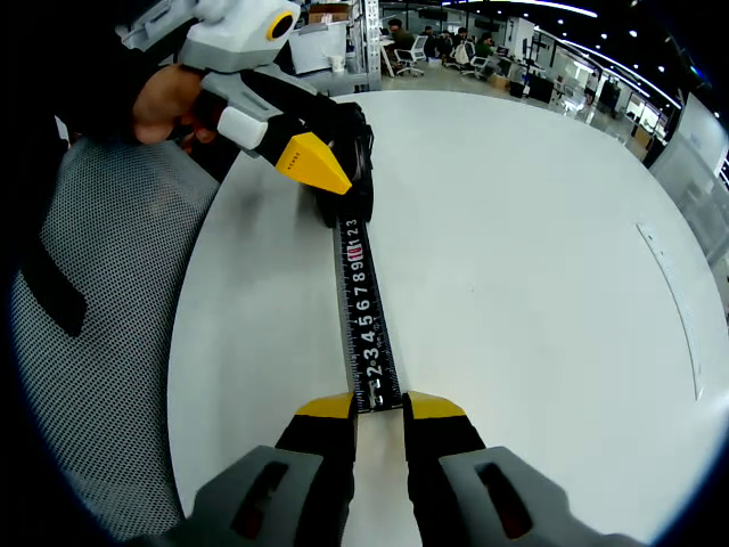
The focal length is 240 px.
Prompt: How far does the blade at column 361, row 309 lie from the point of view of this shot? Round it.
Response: 5 inches.

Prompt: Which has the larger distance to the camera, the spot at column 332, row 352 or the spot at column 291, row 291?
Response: The spot at column 291, row 291.

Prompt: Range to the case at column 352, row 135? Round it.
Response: 6 inches.

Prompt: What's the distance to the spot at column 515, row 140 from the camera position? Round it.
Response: 11 inches.

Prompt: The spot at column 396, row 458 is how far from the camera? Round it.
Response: 4 inches.

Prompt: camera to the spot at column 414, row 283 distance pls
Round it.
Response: 6 inches.

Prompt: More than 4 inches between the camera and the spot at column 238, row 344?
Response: Yes.

